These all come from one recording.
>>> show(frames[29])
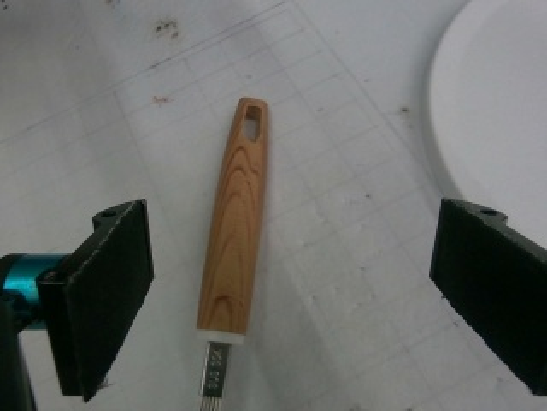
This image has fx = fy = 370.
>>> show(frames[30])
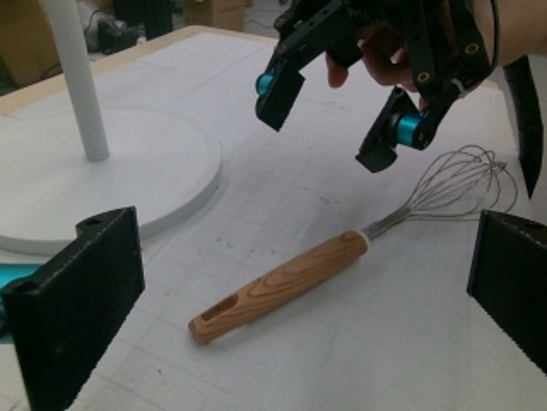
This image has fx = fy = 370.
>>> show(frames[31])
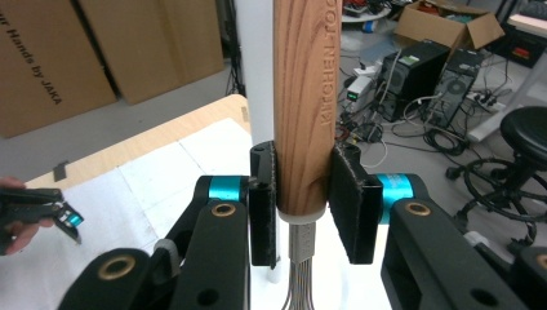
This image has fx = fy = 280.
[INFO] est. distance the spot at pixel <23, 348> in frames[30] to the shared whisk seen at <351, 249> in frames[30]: 7.6 inches
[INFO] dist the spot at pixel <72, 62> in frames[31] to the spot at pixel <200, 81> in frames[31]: 28.7 inches
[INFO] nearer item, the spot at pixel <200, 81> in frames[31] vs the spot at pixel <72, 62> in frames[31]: the spot at pixel <72, 62> in frames[31]
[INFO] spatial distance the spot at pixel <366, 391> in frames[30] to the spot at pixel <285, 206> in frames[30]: 5.8 inches
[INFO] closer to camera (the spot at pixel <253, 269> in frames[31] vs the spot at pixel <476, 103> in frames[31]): the spot at pixel <253, 269> in frames[31]
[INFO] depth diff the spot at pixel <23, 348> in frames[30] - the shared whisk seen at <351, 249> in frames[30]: -6.7 inches
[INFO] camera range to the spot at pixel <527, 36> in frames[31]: 78.9 inches
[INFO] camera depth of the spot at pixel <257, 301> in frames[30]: 7.8 inches
